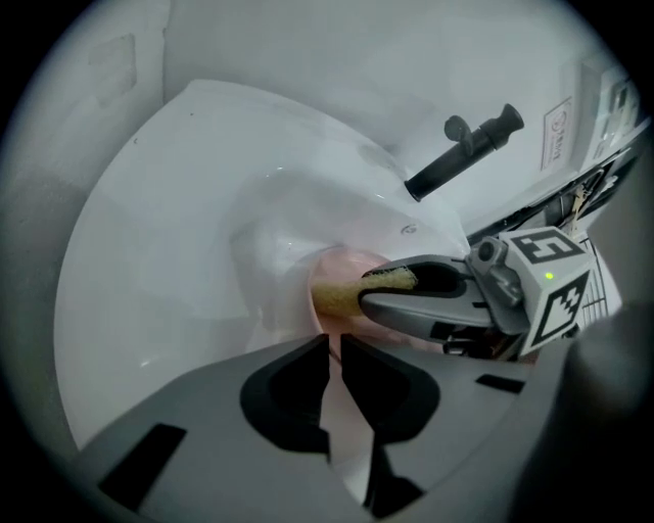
From the camera, how far is the sponge? Don't guess: give "unknown" if it isn't shown. Answer: The camera is 5.6 inches from the sponge.
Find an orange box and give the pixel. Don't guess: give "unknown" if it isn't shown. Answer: unknown
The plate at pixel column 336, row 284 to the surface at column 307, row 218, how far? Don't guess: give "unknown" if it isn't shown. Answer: unknown
